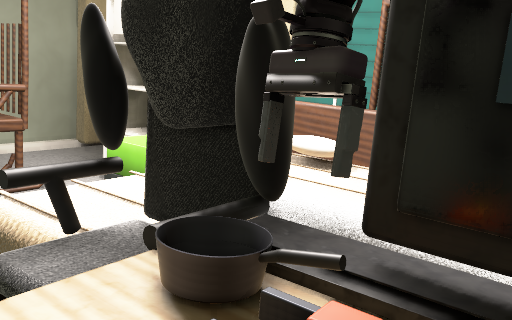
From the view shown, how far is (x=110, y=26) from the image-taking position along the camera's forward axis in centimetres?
405.2

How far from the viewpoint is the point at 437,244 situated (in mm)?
725

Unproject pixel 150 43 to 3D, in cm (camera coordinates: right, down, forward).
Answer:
(-30.1, -33.2, 133.3)

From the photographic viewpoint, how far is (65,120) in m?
5.684

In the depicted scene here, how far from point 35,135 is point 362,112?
5.608 meters

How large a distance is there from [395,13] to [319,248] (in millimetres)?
419

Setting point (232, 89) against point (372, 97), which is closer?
point (232, 89)

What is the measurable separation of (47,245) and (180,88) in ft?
1.824

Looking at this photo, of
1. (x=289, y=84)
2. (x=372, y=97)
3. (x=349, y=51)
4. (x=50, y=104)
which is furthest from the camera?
(x=50, y=104)

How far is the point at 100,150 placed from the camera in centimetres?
565.9

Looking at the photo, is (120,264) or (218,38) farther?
(218,38)

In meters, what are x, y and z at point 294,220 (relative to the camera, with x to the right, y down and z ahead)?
(0.100, 0.157, 1.211)

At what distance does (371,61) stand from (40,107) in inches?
147.39

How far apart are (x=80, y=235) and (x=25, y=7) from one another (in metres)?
2.823

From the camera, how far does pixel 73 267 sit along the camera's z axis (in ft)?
3.741

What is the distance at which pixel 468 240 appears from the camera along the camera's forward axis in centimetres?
69.8

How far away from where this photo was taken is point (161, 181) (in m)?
1.466

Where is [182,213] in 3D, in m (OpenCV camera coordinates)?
(-0.224, 0.163, 1.426)

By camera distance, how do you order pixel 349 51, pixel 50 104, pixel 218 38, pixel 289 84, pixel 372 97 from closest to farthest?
1. pixel 349 51
2. pixel 289 84
3. pixel 218 38
4. pixel 372 97
5. pixel 50 104

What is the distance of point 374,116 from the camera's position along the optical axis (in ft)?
10.139

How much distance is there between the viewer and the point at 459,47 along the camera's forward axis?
67.1cm

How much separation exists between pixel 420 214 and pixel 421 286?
4.36 inches

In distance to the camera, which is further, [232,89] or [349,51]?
[232,89]
